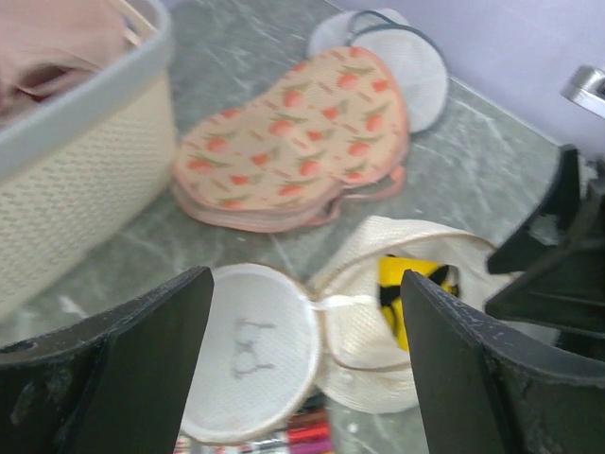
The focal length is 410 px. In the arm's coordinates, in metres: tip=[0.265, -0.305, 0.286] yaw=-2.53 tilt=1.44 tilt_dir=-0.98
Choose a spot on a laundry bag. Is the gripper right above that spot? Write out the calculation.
Laundry bag: at (297, 338)
Where the gripper would land: (272, 393)
Gap right in the image ≈ 0.019 m
Gap up in the image ≈ 0.046 m
Image right, in the arm's axes = (cos(yaw), sin(yaw)) = (cos(-2.53), sin(-2.53)) = (-0.819, -0.574)
Image up, in the arm's axes = (-sin(yaw), cos(yaw)) = (0.574, -0.819)
Move = gap right * image right + gap up * image up = 0.019 * (-0.819, -0.574) + 0.046 * (0.574, -0.819) = (0.011, -0.049) m
New position = tip + move = (0.265, -0.305) + (0.011, -0.049) = (0.276, -0.354) m
Distance to move = sqrt(0.011^2 + (-0.049)^2) = 0.050 m
Lined up (within 0.02 m)? 0.050 >= 0.02, so no
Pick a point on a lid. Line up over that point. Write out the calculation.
Lid: at (260, 347)
Where the gripper would land: (272, 393)
Gap right in the image ≈ -0.013 m
Gap up in the image ≈ 0.041 m
Image right, in the arm's axes = (cos(yaw), sin(yaw)) = (cos(-2.53), sin(-2.53)) = (-0.819, -0.574)
Image up, in the arm's axes = (-sin(yaw), cos(yaw)) = (0.574, -0.819)
Move = gap right * image right + gap up * image up = -0.013 * (-0.819, -0.574) + 0.041 * (0.574, -0.819) = (0.034, -0.026) m
New position = tip + move = (0.265, -0.305) + (0.034, -0.026) = (0.299, -0.331) m
Distance to move = sqrt(0.034^2 + (-0.026)^2) = 0.043 m
Lined up to begin with (within 0.02 m)? 0.043 >= 0.02, so no
